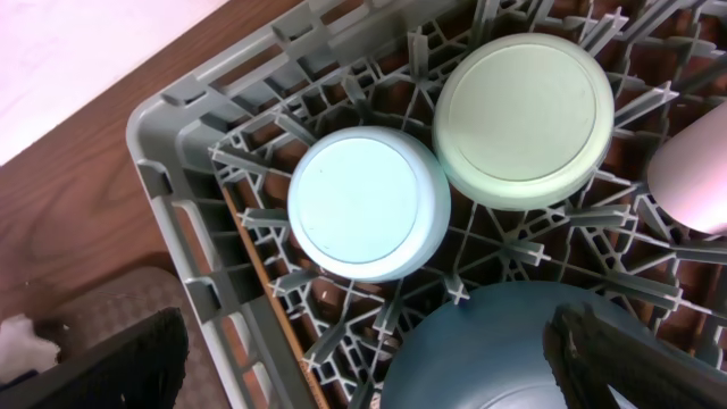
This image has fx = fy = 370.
What's the distance to the mint bowl at <523, 119> from the camera position?
=> 21.6 centimeters.
How wide is the pale blue bowl at <366, 203> from the gripper's point of view?
=> 10.7 centimeters.
dist the mint bowl at <523, 119> to the pale blue bowl at <366, 203>?
=> 10.6 centimeters.
